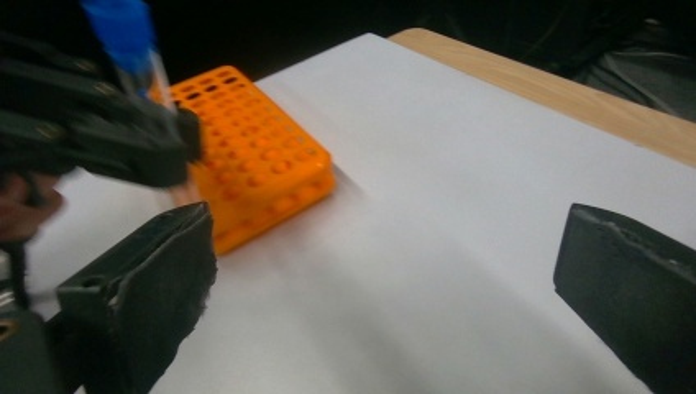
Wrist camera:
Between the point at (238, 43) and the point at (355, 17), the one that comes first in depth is the point at (238, 43).
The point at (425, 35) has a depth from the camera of 582mm.
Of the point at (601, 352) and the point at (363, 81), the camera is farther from the point at (363, 81).
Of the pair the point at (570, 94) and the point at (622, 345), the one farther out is the point at (570, 94).
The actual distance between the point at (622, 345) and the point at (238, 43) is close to 1061mm.
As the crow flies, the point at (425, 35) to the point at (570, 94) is 254mm.
